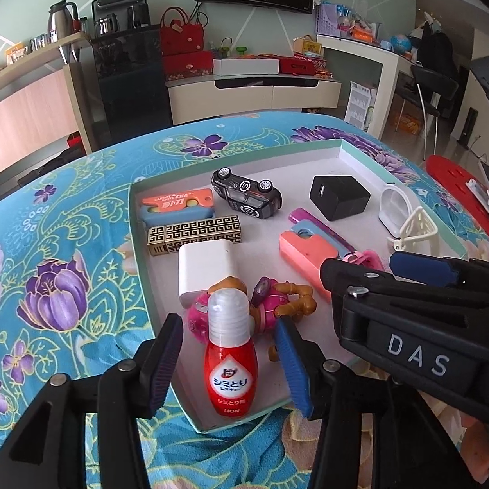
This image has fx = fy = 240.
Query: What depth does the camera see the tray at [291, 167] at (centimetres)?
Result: Close to 28.0 centimetres.
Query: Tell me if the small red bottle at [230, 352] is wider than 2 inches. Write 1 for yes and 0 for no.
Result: 0
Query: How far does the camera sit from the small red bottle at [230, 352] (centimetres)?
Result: About 10.2 centimetres.
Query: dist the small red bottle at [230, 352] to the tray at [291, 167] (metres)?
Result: The distance is about 0.250 metres.
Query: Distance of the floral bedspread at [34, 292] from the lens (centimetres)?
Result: 17.9 centimetres from the camera.
